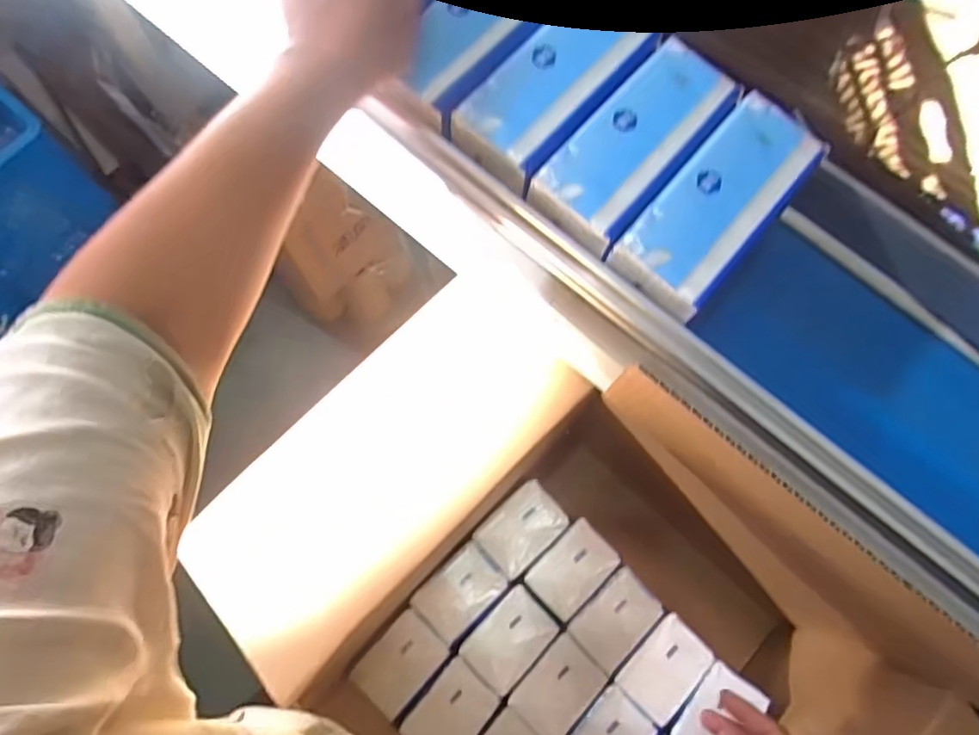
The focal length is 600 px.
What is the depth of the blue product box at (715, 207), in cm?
36.4
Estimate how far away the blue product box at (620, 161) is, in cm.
37.7
